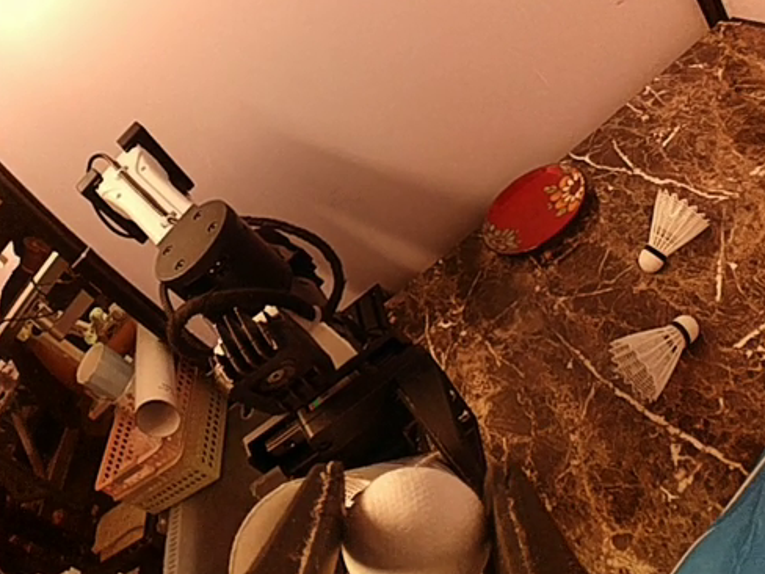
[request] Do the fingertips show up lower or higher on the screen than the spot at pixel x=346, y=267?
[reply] The fingertips are lower in the image.
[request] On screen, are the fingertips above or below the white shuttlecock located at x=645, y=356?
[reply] In the camera image, the fingertips are below the white shuttlecock located at x=645, y=356.
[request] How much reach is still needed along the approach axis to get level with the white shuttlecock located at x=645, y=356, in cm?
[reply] Looks like 24.7cm.
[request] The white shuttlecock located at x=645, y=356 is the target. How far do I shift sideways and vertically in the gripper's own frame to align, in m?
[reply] Shift 0.186m to the right and 0.189m down.
